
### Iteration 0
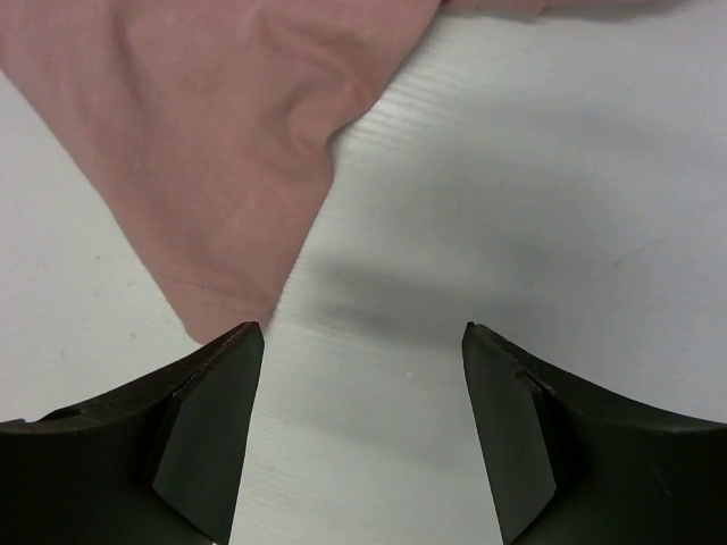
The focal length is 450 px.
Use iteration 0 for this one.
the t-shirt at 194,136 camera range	7 inches

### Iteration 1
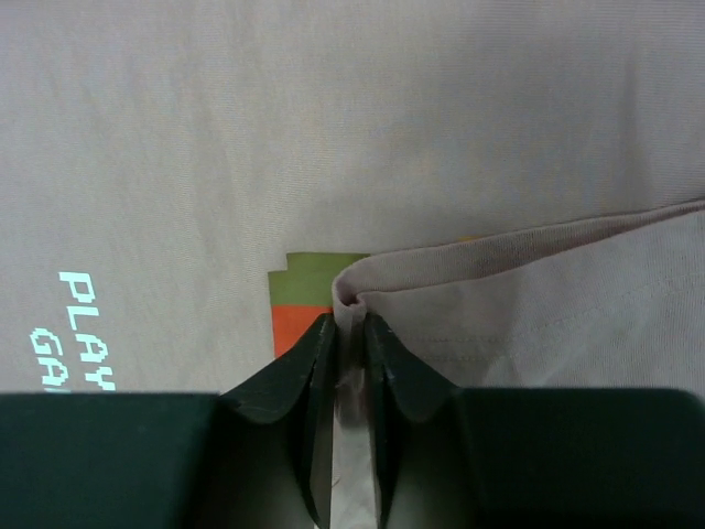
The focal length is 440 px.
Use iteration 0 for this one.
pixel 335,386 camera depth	8 inches

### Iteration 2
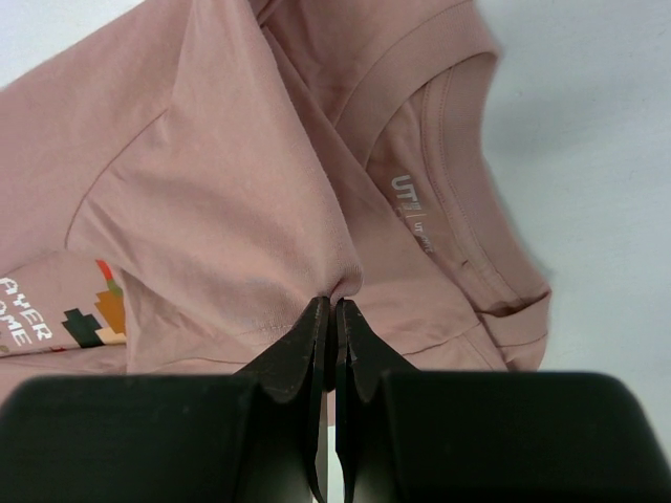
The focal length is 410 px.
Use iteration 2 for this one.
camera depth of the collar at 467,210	8 inches
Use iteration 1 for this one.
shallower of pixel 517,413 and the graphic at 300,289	pixel 517,413

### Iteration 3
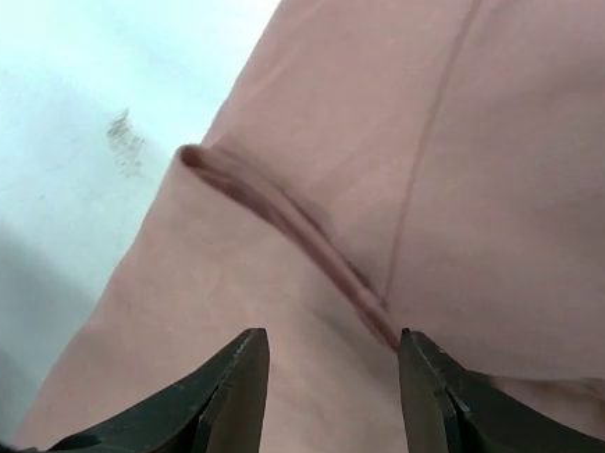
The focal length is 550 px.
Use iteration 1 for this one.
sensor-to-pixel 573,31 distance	5 inches
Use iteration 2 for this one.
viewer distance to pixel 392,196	9 inches
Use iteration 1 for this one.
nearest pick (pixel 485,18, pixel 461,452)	pixel 461,452
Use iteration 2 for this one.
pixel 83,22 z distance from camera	8 inches
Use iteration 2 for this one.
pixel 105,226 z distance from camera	10 inches
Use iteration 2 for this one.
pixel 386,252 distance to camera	9 inches
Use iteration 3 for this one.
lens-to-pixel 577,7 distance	6 inches
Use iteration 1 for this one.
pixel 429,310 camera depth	6 inches
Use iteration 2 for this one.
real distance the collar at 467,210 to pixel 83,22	8 inches
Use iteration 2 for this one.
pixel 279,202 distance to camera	8 inches
